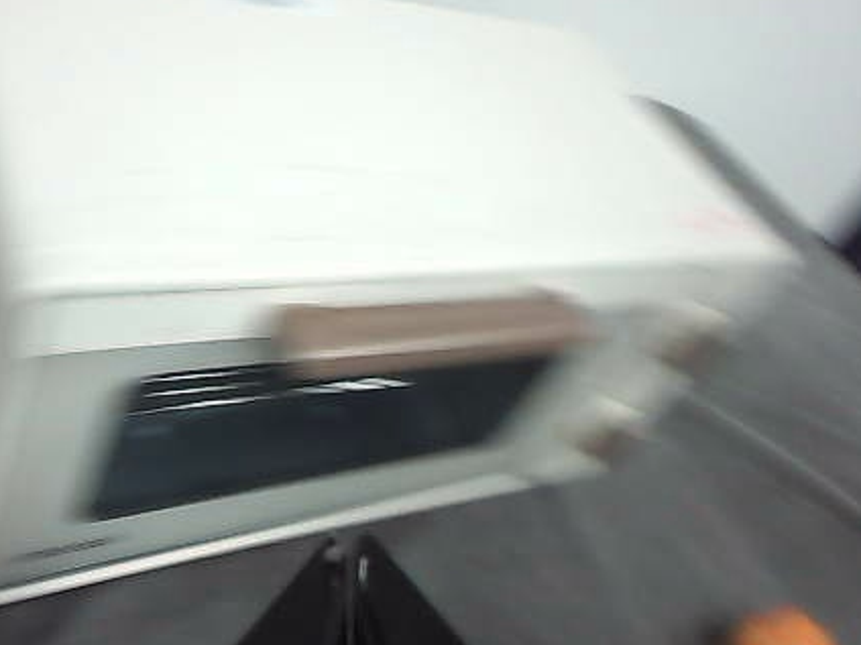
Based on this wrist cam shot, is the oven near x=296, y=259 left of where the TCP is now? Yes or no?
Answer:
yes
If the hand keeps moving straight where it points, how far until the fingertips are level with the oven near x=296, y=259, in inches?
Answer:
7.5 in from the fingertips.
